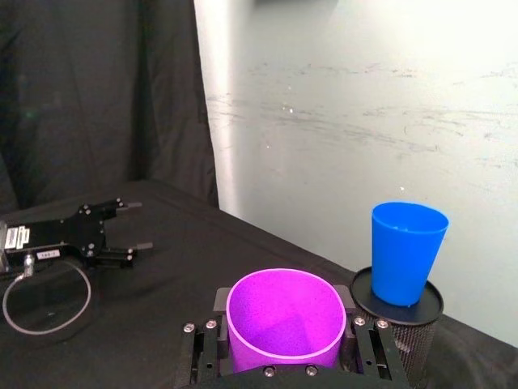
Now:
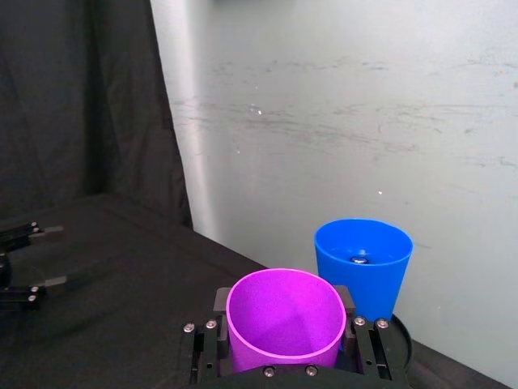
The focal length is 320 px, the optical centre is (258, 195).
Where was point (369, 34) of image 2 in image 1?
[400, 44]
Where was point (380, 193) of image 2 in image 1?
[401, 188]
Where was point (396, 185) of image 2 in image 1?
[417, 182]
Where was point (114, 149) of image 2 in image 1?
[154, 140]
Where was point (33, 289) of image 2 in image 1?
[129, 251]
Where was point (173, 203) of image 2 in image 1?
[204, 191]
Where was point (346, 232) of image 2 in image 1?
[392, 213]
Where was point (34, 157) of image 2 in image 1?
[87, 145]
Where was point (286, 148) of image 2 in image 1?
[314, 145]
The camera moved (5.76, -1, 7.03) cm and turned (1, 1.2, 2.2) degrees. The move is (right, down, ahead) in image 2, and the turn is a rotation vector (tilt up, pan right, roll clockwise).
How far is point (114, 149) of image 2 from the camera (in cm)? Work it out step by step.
In image 1: (154, 140)
Lens distortion: small
Corrected for the turn = (154, 140) rotated by (-1, -1.2, -2.2) degrees = (145, 150)
Parallax in x = 145 - 114 = 31 px
Pixels from centre = 145 - 258 = -113 px
Depth = (focal length * move right - pixels from centre * move ahead) / parallax = (320 * 5.76 - (-113) * 7.03) / 31 = (1843.2 - (-794.39)) / 31 = 2637.59 / 31 = 85.1 cm
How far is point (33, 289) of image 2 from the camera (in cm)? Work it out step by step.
In image 1: (129, 251)
Lens distortion: small
Corrected for the turn = (129, 251) rotated by (-1, -1.2, -2.2) degrees = (123, 262)
Parallax in x = 123 - 33 = 90 px
Pixels from centre = 123 - 258 = -135 px
Depth = (focal length * move right - pixels from centre * move ahead) / parallax = (320 * 5.76 - (-135) * 7.03) / 90 = (1843.2 - (-949.05)) / 90 = 2792.25 / 90 = 31.0 cm
